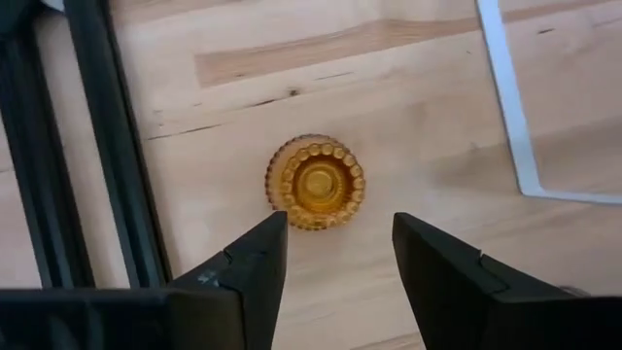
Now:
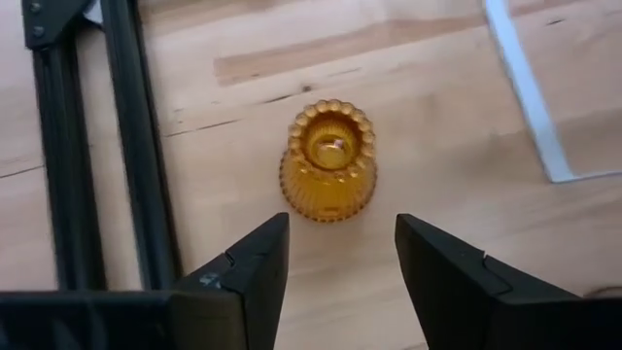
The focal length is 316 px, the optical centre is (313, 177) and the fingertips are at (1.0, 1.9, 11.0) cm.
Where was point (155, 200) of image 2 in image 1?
[139, 209]
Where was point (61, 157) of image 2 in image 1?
[34, 161]
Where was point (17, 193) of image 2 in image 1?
out of view
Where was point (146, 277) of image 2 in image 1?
[134, 280]
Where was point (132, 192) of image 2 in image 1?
[113, 198]
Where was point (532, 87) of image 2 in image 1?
[515, 99]
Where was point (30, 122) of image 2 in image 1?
out of view
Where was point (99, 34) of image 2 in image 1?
[61, 20]
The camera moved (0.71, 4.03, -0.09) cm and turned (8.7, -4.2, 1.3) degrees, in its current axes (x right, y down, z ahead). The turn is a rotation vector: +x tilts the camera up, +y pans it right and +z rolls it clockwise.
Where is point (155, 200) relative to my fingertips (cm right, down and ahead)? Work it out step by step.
In image 1: (139, 209)
Lens distortion: small
With the camera's turn undone = (139, 209) rotated by (-8.7, 4.2, -1.3) degrees = (165, 260)
Disparity in y = 260 - 200 = 60 px
Pixels from centre = 260 - 177 = 83 px
Depth = (focal length × move down - pixels from centre × move ahead) / disparity = (316 × 4.03 - 83 × (-0.09)) / 60 = (1273.48 - (-7.47)) / 60 = 1280.95 / 60 = 21.3 cm
Right of the camera ≈ -10.8 cm
Down from the camera ≈ 1.6 cm
From the fingertips = (right, down, depth) - fingertips = (-10.8, 1.6, 21.3) - (1.0, 1.9, 11.0) = (-11.8, -0.3, 10.3) cm
Between the fingers? no
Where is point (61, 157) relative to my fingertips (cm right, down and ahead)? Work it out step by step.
In image 1: (34, 161)
Lens distortion: small
With the camera's turn undone = (34, 161) rotated by (-8.7, 4.2, -1.3) degrees = (72, 214)
Disparity in y = 214 - 157 = 57 px
Pixels from centre = 214 - 177 = 37 px
Depth = (focal length × move down - pixels from centre × move ahead) / disparity = (316 × 4.03 - 37 × (-0.09)) / 57 = (1273.48 - (-3.33)) / 57 = 1276.81 / 57 = 22.4 cm
Right of the camera ≈ -18.1 cm
Down from the camera ≈ -1.5 cm
From the fingertips = (right, down, depth) - fingertips = (-18.1, -1.5, 22.4) - (1.0, 1.9, 11.0) = (-19.1, -3.4, 11.4) cm
Between the fingers? no
